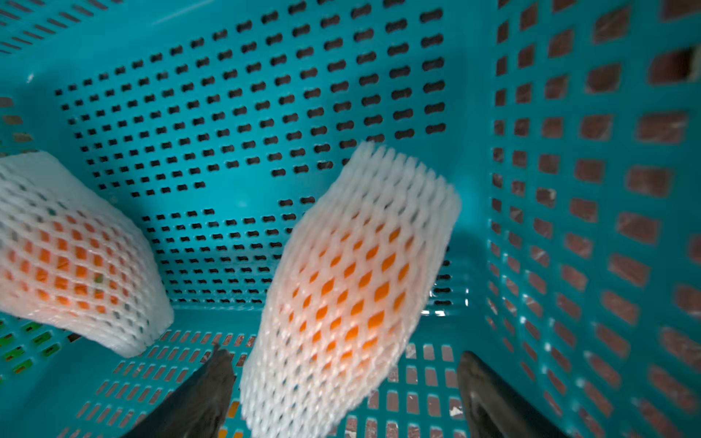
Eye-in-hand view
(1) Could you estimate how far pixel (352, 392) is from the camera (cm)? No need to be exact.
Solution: 10 centimeters
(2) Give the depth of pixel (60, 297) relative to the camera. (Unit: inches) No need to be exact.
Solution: 6 inches
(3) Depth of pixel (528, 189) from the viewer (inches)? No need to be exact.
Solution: 4 inches
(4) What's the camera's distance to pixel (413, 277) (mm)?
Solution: 97 millimeters
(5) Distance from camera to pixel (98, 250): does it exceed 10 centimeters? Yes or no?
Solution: yes
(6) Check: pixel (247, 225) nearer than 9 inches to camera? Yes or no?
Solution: yes
